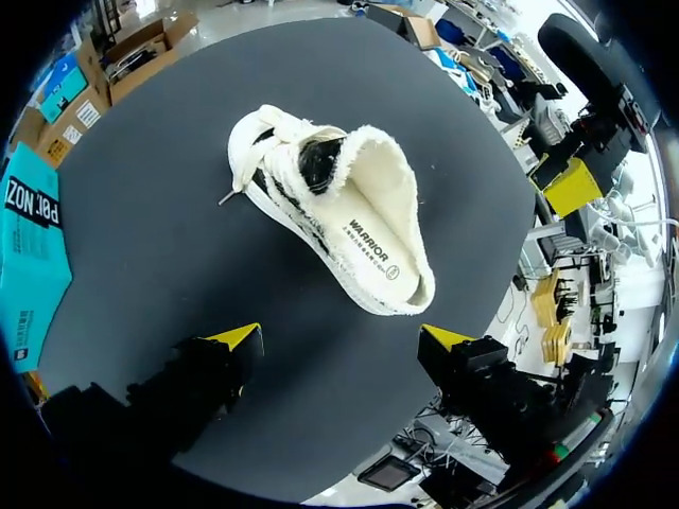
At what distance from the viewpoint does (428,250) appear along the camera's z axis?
266 mm

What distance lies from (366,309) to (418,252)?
0.078 metres

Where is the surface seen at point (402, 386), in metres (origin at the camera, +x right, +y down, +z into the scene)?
(0.074, 0.167, 0.229)

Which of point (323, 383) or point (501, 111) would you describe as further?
point (501, 111)

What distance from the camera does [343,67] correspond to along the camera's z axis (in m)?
0.289

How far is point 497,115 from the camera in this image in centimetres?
86.5

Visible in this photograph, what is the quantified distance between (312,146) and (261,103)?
0.177m

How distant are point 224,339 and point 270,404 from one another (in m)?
0.167

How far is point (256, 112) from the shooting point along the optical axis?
183mm

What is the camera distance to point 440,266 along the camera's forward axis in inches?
10.56

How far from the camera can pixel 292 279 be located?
0.708 ft

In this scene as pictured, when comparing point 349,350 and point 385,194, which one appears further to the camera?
point 349,350

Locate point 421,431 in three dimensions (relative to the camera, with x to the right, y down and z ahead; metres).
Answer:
(0.394, 0.897, 0.779)

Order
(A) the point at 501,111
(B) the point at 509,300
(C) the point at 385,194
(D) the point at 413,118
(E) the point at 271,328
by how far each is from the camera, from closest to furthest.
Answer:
(C) the point at 385,194, (E) the point at 271,328, (D) the point at 413,118, (A) the point at 501,111, (B) the point at 509,300

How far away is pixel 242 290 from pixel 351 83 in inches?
13.14

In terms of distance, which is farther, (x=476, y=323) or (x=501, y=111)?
(x=501, y=111)

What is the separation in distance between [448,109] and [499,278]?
0.331 m

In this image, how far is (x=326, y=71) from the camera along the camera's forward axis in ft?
0.907

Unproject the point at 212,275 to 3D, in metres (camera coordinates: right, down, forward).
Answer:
(-0.126, 0.026, 0.193)

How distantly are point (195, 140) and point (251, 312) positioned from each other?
213 millimetres

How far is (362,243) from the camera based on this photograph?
219mm

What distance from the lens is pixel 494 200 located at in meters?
0.330

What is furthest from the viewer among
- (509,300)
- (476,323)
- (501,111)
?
(509,300)
